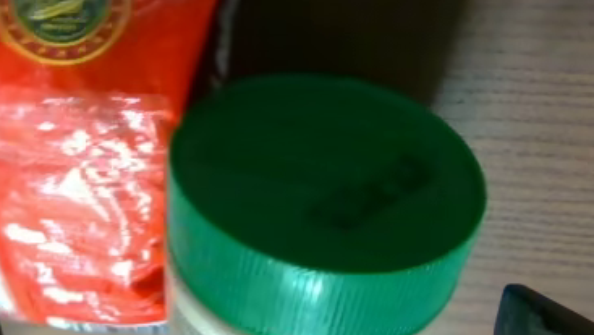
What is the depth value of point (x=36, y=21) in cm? 10.5
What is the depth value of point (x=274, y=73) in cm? 13.8
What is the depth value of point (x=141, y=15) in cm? 10.8
